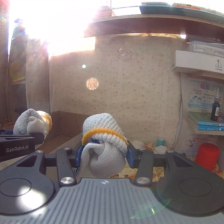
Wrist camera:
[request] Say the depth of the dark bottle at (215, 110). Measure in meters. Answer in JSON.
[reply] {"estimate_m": 0.274}
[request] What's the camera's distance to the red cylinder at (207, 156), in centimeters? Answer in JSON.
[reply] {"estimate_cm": 27.8}
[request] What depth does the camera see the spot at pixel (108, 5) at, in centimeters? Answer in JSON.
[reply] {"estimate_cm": 41.0}
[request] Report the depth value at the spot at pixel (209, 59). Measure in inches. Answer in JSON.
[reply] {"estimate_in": 8.4}
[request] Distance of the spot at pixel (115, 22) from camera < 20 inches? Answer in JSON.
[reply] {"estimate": true}
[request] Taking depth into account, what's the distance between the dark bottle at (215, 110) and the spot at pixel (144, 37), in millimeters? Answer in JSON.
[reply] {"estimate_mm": 326}
